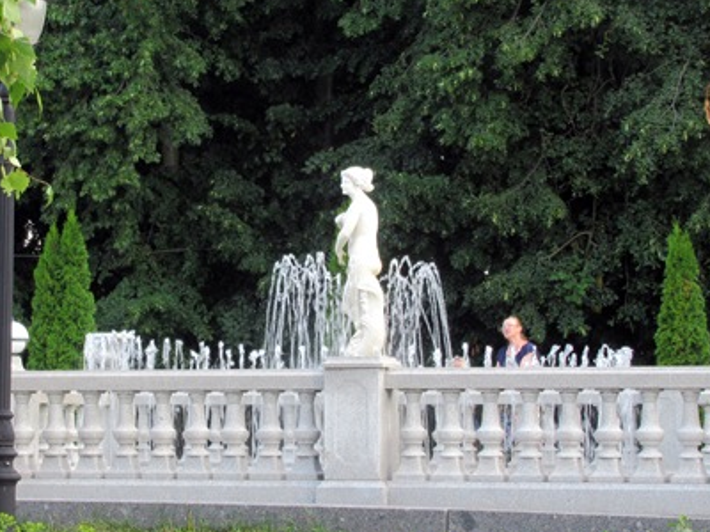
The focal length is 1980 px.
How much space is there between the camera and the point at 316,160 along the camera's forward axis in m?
32.5

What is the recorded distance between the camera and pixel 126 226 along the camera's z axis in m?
31.9

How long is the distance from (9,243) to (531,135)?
819 inches

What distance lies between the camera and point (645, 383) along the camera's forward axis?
1465 centimetres

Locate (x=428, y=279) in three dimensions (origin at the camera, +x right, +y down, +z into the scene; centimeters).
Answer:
(114, 20, 3083)

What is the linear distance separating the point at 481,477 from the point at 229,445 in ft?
6.60

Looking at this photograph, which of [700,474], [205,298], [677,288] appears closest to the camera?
[700,474]

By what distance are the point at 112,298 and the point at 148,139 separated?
305 centimetres

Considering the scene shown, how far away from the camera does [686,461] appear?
1460 centimetres

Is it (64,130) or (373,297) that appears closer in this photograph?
(373,297)

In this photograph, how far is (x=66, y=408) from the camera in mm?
16128

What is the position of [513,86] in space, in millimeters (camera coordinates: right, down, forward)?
(2361, -2683, 29508)

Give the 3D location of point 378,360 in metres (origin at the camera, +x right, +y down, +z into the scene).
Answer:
(0.18, 0.72, 15.00)

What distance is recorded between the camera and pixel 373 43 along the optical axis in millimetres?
33662

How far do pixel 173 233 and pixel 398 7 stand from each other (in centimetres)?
555

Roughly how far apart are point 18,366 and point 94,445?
286 cm

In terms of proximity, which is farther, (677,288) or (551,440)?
(677,288)

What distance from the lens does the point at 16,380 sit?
52.4ft

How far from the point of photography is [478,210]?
1174 inches

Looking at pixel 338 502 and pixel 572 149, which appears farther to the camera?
pixel 572 149

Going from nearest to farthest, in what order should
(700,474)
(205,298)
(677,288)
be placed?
1. (700,474)
2. (677,288)
3. (205,298)

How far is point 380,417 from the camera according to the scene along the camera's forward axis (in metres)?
14.9

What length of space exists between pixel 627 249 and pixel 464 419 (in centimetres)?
1518
